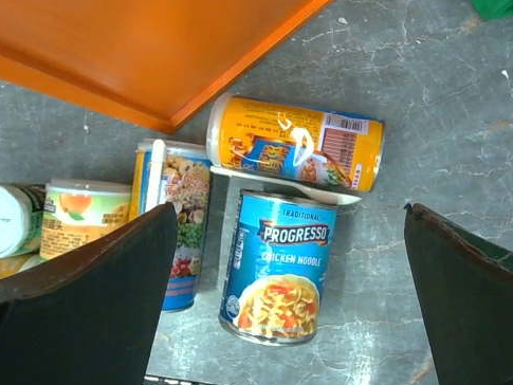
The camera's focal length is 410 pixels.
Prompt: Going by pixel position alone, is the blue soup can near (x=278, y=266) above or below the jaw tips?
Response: Below.

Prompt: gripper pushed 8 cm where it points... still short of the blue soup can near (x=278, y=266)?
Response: Nope.

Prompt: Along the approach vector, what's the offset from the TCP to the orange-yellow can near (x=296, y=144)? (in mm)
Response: ~148 mm.

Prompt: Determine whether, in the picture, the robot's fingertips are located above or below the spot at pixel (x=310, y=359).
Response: Above.

